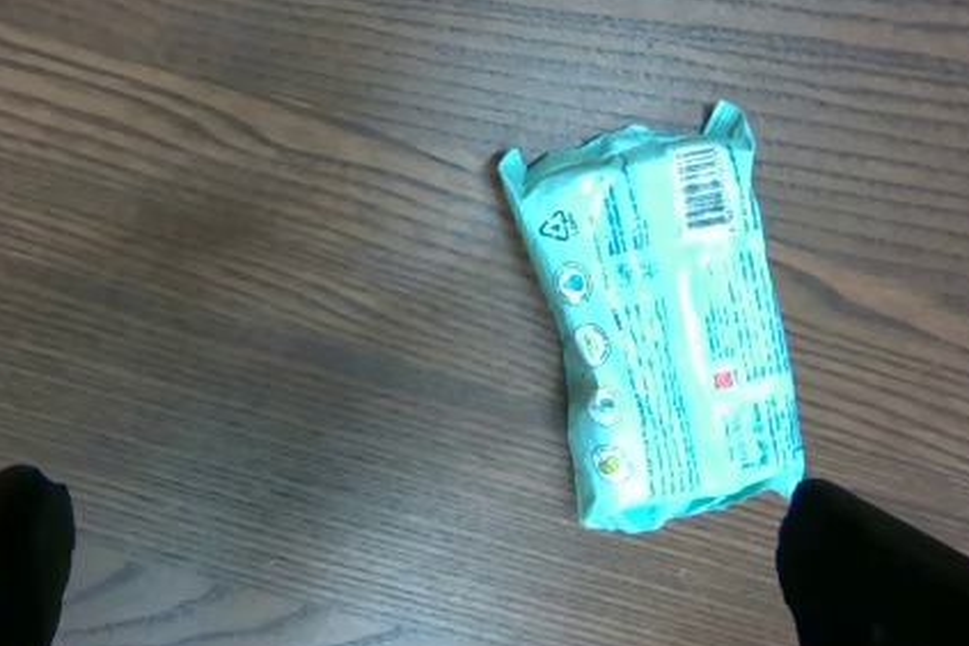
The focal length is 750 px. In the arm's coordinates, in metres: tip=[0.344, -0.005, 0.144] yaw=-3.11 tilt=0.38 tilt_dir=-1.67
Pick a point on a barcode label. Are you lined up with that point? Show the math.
Barcode label: at (699, 163)
Where the gripper would land: (392, 313)
Gap right in the picture ~ 0.092 m
Gap up in the picture ~ 0.049 m
Picture right, in the arm's axes = (cos(yaw), sin(yaw)) = (cos(-3.11), sin(-3.11)) = (-1.000, -0.032)
Picture up, in the arm's axes = (-sin(yaw), cos(yaw)) = (0.032, -1.000)
Move = gap right * picture right + gap up * picture up = 0.092 * (-1.000, -0.032) + 0.049 * (0.032, -1.000) = (-0.090, -0.052) m
Goal = tip + move = (0.344, -0.005) + (-0.090, -0.052) = (0.254, -0.057) m
Distance to move = sqrt((-0.090)**2 + (-0.052)**2) = 0.104 m
Lined up (within 0.02 m)? 0.104 >= 0.02, so no
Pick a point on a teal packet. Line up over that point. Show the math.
Teal packet: at (637, 214)
Where the gripper would land: (392, 313)
Gap right in the picture ~ 0.072 m
Gap up in the picture ~ 0.034 m
Picture right, in the arm's axes = (cos(yaw), sin(yaw)) = (cos(-3.11), sin(-3.11)) = (-1.000, -0.032)
Picture up, in the arm's axes = (-sin(yaw), cos(yaw)) = (0.032, -1.000)
Move = gap right * picture right + gap up * picture up = 0.072 * (-1.000, -0.032) + 0.034 * (0.032, -1.000) = (-0.071, -0.036) m
Goal = tip + move = (0.344, -0.005) + (-0.071, -0.036) = (0.273, -0.041) m
Distance to move = sqrt((-0.071)**2 + (-0.036)**2) = 0.080 m
Already lined up (within 0.02 m)? 0.080 >= 0.02, so no
